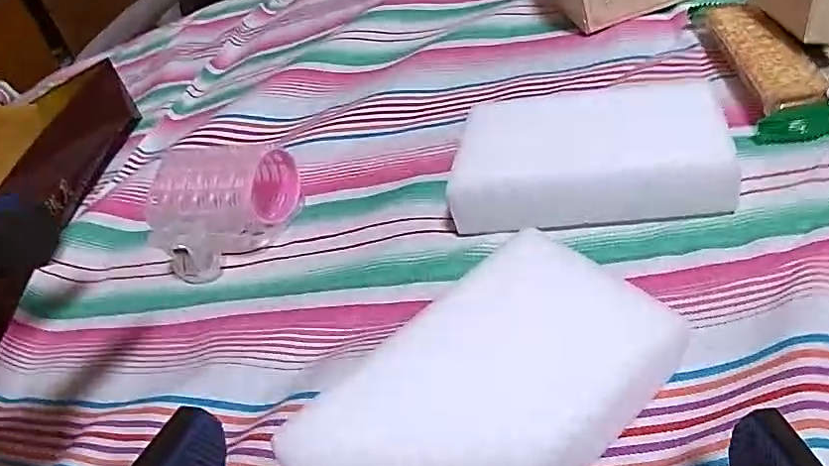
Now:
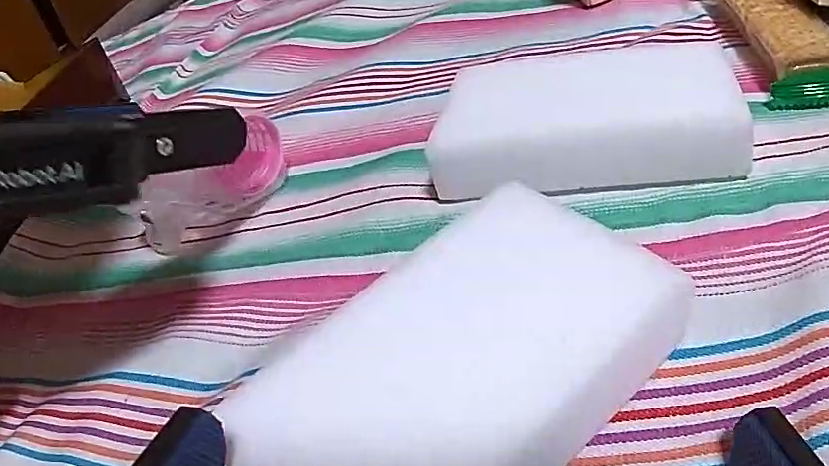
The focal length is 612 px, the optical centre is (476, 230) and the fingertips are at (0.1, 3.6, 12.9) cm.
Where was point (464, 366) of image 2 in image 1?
[493, 395]
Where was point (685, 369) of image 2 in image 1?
[679, 390]
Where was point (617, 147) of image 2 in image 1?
[616, 185]
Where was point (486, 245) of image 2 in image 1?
[507, 289]
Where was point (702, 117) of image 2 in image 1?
[694, 159]
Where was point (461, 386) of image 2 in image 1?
[491, 413]
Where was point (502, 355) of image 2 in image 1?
[525, 386]
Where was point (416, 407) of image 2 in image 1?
[453, 430]
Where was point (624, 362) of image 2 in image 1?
[631, 394]
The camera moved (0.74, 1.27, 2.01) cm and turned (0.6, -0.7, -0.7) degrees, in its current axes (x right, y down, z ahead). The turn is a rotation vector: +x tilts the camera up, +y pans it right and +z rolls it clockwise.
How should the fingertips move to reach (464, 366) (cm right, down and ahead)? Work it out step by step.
In image 1: (493, 395)
Lens distortion: small
Corrected for the turn = (493, 395) rotated by (-0.6, 0.7, 0.7) degrees = (498, 402)
Parallax in y = 402 − 366 = 36 px
Pixels from centre = 402 − 230 = 172 px
Depth = (focal length × move down − pixels from centre × move ahead) / parallax = (612 × 1.27 − 172 × 2.01) / 36 = (777.24 − 345.72) / 36 = 431.52 / 36 = 12.0 cm
Right of the camera = (x − centre x) × depth / focal length = (464 − 476) × 12.0 / 612 = -0.2 cm
Down from the camera = (y − centre y) × depth / focal length = (366 − 230) × 12.0 / 612 = 2.7 cm
Offset = (right, down, depth) − fingertips = (-0.2, 2.7, 12.0) − (0.1, 3.6, 12.9) = (-0.3, -0.9, -0.9) cm
Would closing now pinch that exact spot? maybe
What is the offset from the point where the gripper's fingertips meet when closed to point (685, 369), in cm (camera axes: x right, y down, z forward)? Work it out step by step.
In image 1: (679, 390)
Lens distortion: too large to triangulate
Estimated depth ≈ 12.7 cm
Right of the camera ≈ 4.6 cm
Down from the camera ≈ 3.1 cm
Offset = (right, down, depth) − fingertips = (4.6, 3.1, 12.7) − (0.1, 3.6, 12.9) = (4.5, -0.5, -0.2) cm
Would closing now pinch that exact spot? maybe
